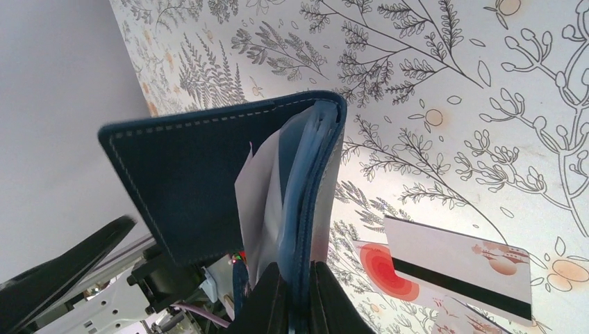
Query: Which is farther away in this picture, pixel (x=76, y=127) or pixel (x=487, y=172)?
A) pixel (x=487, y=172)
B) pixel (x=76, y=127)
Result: B
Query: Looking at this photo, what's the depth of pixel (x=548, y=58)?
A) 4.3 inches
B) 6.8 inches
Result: A
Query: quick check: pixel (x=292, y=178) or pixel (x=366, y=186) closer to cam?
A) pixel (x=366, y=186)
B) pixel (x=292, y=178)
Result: B
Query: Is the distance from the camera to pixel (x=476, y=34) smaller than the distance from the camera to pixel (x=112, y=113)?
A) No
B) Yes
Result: B
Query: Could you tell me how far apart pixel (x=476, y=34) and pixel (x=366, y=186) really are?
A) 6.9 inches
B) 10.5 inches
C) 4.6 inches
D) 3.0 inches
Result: C
